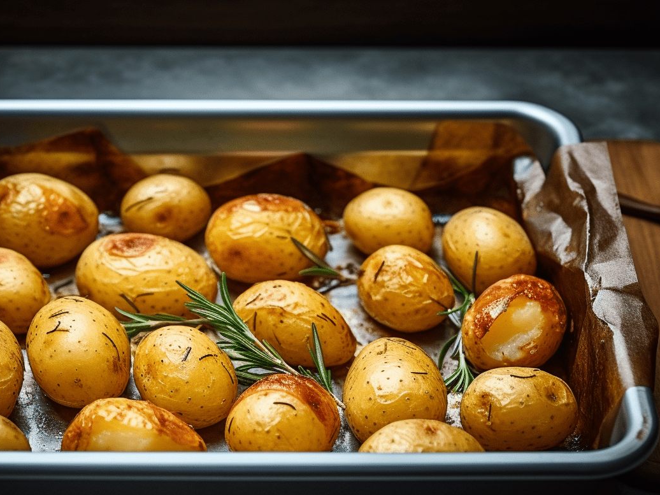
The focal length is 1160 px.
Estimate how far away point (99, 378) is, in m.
0.496
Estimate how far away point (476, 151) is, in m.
0.604
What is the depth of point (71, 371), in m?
0.492
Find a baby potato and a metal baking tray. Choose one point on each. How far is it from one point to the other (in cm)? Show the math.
Baby potato: at (129, 429), depth ≈ 45.2 cm
Metal baking tray: at (227, 471), depth ≈ 43.5 cm
Gap across the image ≈ 4.1 cm
Depth gap = 45.2 - 43.5 = 1.7 cm
Straight-line distance = sqrt(gap across the image^2 + depth gap^2) = sqrt(4.1^2 + 1.7^2) = 4.4 cm
